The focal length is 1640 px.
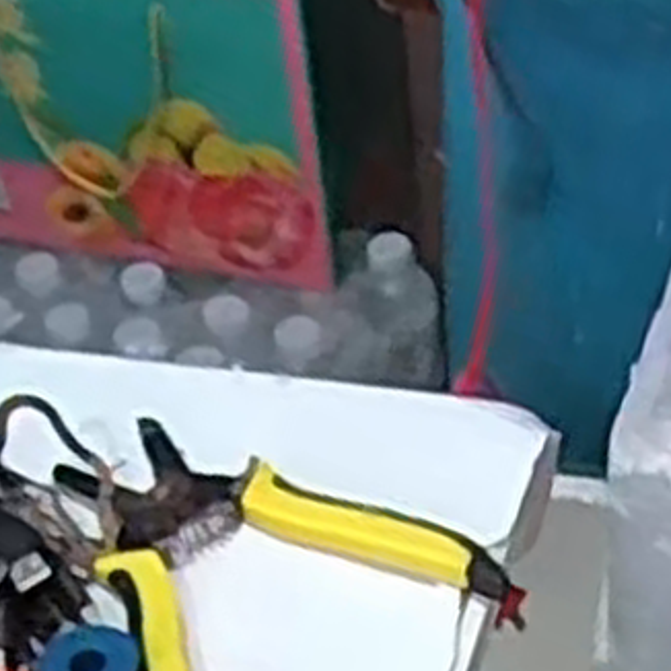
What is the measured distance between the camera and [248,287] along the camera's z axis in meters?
1.164

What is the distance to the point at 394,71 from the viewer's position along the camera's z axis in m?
1.100

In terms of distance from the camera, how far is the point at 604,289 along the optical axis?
945 mm

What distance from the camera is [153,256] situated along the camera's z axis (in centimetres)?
117.6

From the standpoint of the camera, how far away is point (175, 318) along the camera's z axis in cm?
113.8

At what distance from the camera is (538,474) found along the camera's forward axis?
1.869 ft

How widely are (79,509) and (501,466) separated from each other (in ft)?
0.477

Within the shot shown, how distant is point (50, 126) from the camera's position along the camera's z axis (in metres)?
1.137

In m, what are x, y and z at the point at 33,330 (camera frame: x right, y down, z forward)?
(-0.209, -0.003, 1.159)

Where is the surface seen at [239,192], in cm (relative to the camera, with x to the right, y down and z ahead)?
(-6.4, -9.6, 111.5)

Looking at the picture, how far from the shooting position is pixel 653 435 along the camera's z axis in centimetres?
59.3

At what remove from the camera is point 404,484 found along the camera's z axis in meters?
0.558

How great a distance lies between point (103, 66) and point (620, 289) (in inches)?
14.69

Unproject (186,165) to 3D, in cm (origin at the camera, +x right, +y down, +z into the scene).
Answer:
(-9.9, -11.3, 111.3)
